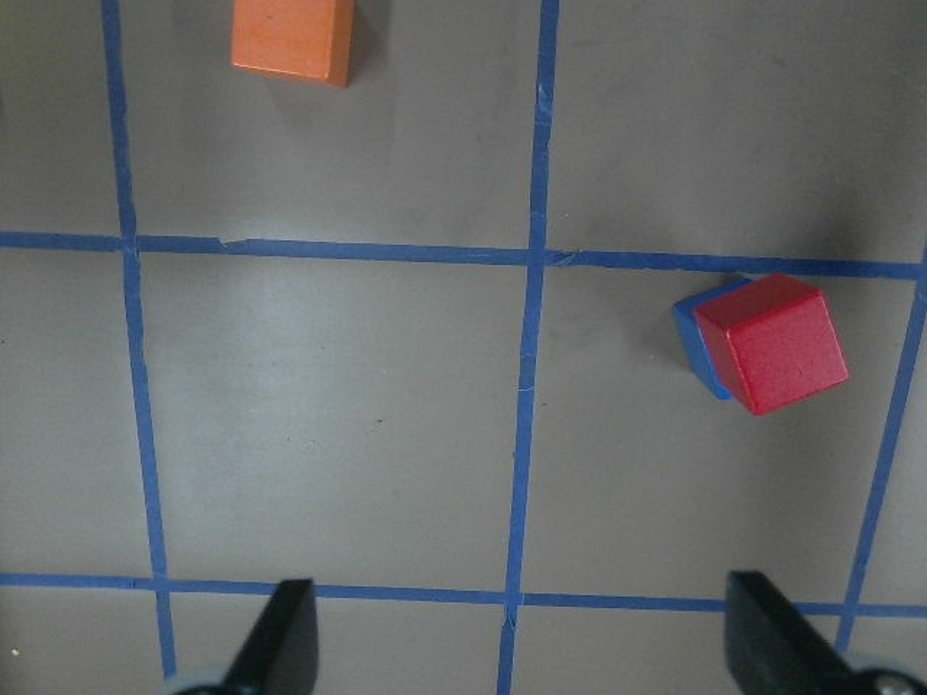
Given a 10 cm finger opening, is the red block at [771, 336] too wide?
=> no
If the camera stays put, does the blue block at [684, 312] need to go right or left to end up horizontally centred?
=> left
